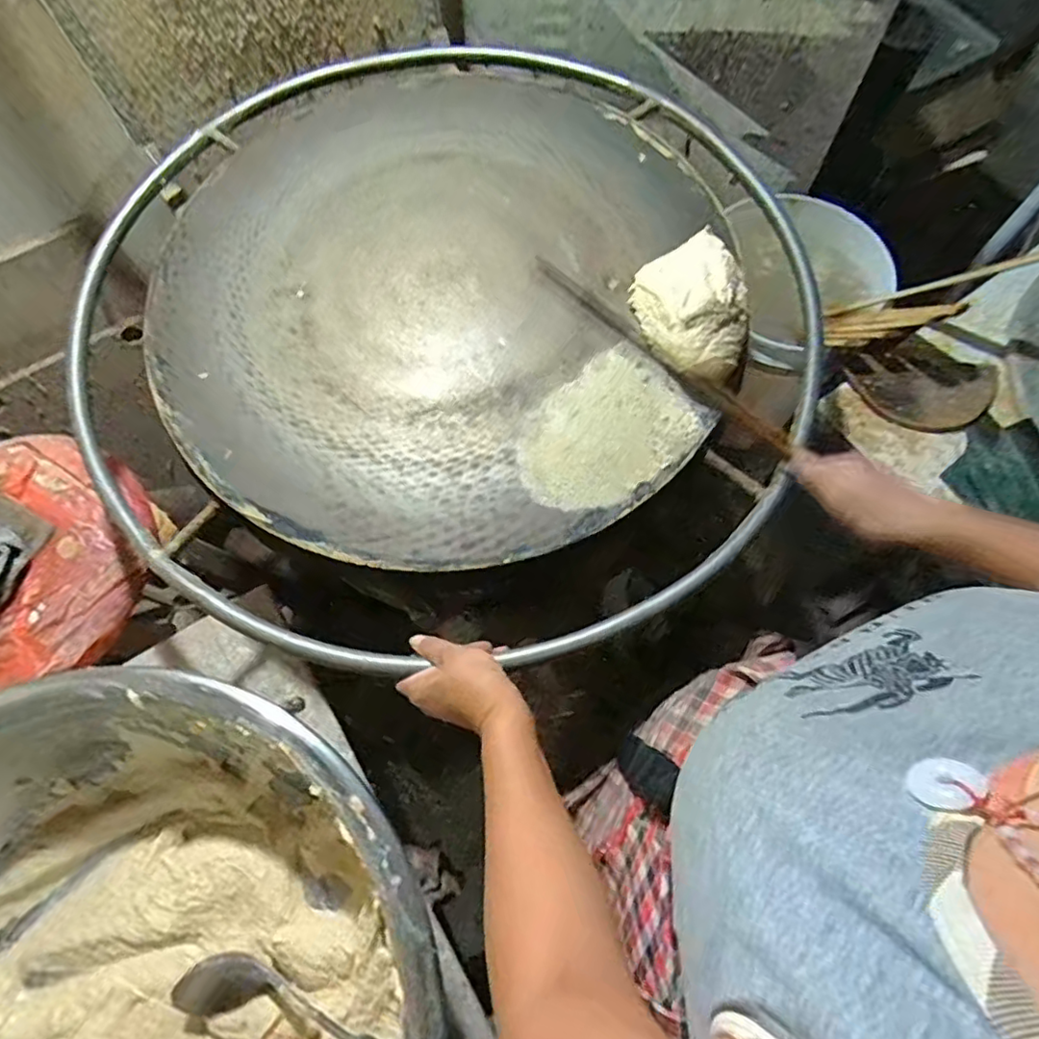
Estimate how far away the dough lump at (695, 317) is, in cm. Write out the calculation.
Edges: (709, 227), (709, 380)
Real size: about 15.4 cm
Size in pixels = 380 - 227 = 153 px
Focal length: about 610 px
Distance from the camera = focal length * real size / size in pixels = 610 * 15.4 / 153 = 61.4 cm
